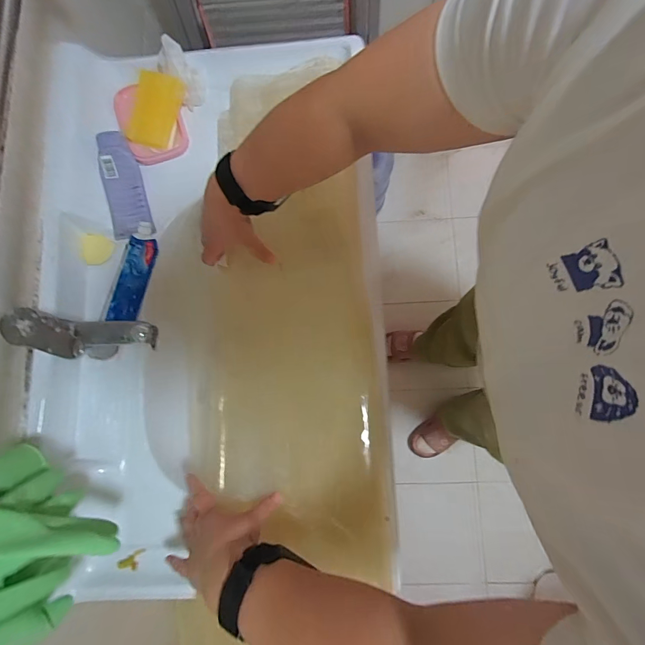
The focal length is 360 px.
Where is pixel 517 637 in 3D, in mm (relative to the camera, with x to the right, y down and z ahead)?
(107, 174, 199)

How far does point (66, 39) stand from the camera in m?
0.564

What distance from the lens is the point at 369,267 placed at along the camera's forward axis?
50.88 inches

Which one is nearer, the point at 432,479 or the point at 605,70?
the point at 605,70

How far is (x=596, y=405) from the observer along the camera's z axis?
0.204 metres

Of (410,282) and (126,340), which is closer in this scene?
(126,340)

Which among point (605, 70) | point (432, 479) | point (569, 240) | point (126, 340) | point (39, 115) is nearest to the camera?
point (605, 70)

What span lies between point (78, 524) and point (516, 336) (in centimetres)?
43.1

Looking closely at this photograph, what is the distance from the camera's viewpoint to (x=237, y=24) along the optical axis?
2.692ft

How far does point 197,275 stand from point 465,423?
2.701ft

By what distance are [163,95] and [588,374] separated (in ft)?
2.195

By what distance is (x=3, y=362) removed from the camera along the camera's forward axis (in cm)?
42.3

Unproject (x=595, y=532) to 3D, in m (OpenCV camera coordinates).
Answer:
(0.136, 0.105, 0.180)

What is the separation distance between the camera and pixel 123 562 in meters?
0.473

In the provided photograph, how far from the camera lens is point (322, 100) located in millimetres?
298

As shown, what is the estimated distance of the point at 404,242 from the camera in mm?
1308

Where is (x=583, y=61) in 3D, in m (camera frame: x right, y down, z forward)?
(0.124, -0.124, 0.171)

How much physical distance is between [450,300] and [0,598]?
1.254 meters

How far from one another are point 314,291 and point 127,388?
13.18 inches

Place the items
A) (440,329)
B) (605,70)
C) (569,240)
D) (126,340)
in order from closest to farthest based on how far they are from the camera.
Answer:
(605,70)
(569,240)
(126,340)
(440,329)

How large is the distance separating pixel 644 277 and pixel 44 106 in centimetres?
74.6

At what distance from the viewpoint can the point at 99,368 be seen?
1.765 feet

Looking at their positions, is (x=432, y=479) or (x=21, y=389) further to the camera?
(x=432, y=479)
